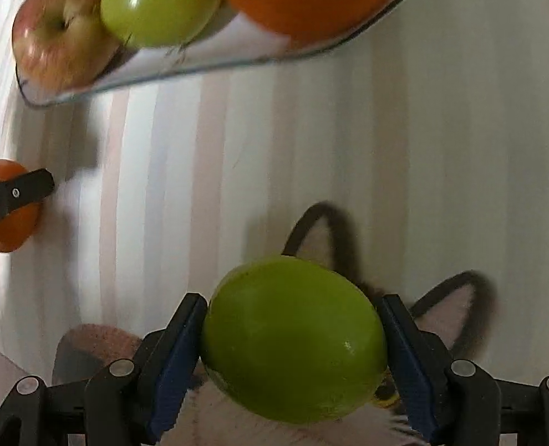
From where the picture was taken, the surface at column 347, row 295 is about 9 cm away.
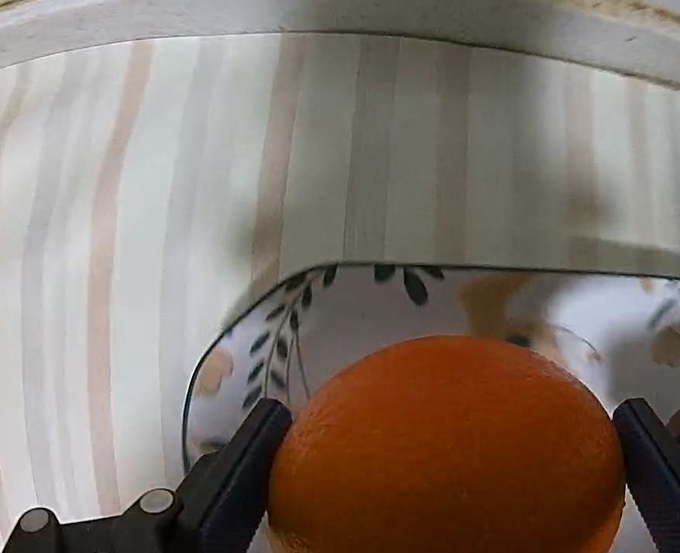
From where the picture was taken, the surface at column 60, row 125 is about 21 cm away.
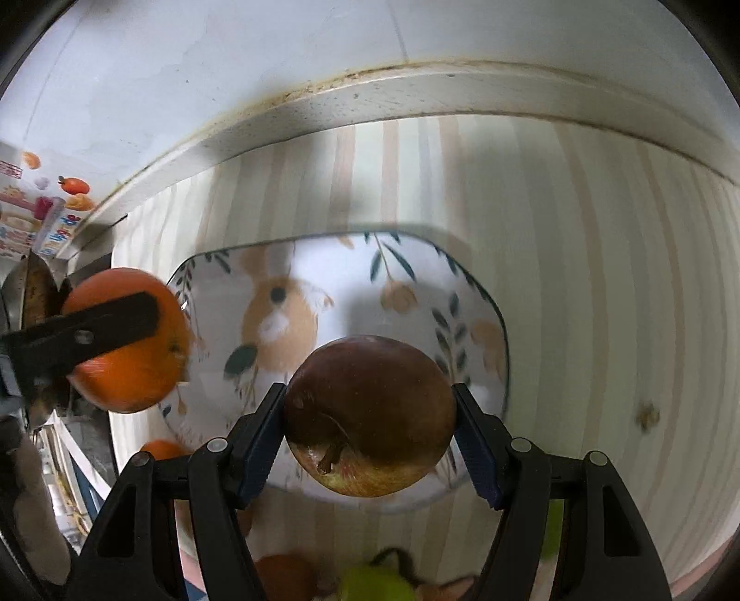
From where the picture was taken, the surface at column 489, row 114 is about 17 cm away.
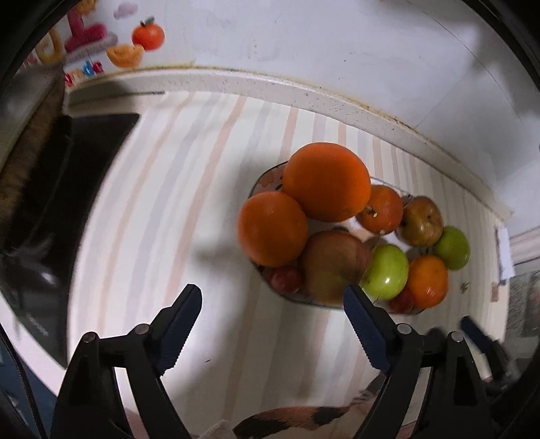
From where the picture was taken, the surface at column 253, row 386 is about 17 cm away.
